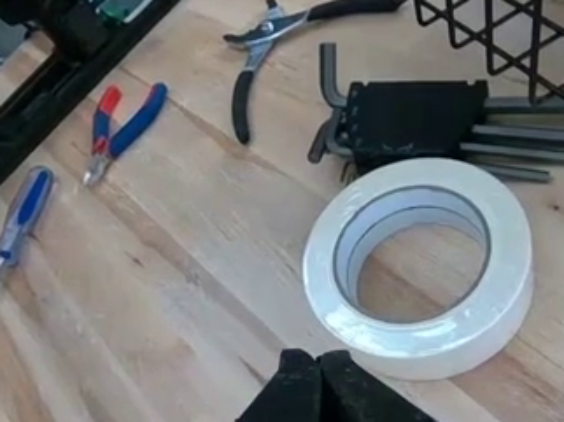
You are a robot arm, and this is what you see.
Query: If I flick the white tape roll sideways toward whichever left-or-right border of the image is farthest, does it go left or right?
Result: left
Query: Going by the picture, should the white tape roll be shifted left or right to make it more off-centre?
Result: right
